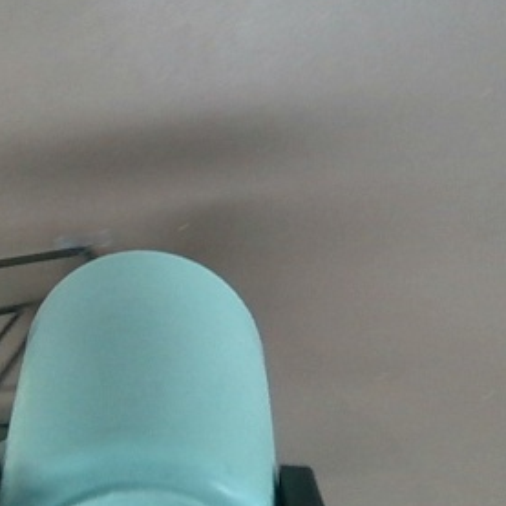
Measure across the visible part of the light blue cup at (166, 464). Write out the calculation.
True span ≈ 5.6 cm
Edges: (4, 464), (273, 464)
Span in the image = 273 - 4 = 269 px
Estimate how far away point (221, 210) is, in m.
0.405
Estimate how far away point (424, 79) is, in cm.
38.2
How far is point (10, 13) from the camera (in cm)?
37.7
